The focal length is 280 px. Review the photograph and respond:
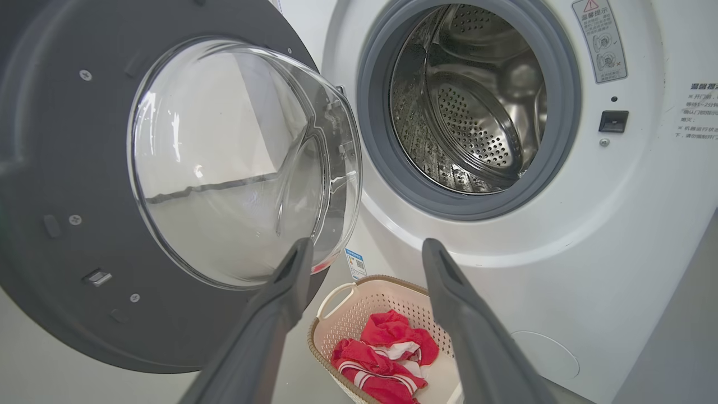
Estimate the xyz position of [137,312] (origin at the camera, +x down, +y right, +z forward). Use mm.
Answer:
(90, -175, 213)

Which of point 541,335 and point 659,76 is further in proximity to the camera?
point 541,335

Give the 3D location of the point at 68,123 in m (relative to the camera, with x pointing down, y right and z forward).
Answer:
(-0.053, -0.200, 0.180)

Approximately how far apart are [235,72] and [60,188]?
0.172 metres

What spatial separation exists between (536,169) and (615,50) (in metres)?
0.135

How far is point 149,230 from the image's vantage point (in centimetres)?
22.1

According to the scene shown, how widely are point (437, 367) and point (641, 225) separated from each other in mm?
403

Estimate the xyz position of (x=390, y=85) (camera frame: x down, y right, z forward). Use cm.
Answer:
(-20.2, 5.9, 47.6)

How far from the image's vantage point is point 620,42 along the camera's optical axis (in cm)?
23.0

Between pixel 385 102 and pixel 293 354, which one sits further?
pixel 293 354

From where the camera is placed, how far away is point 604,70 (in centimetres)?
24.6

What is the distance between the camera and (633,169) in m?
0.260

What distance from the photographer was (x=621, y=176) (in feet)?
0.890

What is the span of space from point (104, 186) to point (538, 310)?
520 millimetres

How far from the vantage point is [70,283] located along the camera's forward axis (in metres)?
0.176

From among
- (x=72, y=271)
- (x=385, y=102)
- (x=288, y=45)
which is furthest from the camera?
(x=385, y=102)

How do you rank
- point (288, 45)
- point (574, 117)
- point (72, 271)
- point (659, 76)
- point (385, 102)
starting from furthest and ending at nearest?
point (385, 102) → point (288, 45) → point (574, 117) → point (659, 76) → point (72, 271)

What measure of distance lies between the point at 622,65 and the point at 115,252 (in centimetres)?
45.5

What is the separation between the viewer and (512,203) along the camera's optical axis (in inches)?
14.54

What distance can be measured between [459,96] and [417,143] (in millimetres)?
149

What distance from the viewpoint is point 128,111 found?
0.689 feet

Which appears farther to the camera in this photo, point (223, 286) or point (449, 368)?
point (449, 368)

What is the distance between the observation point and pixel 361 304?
1.918ft
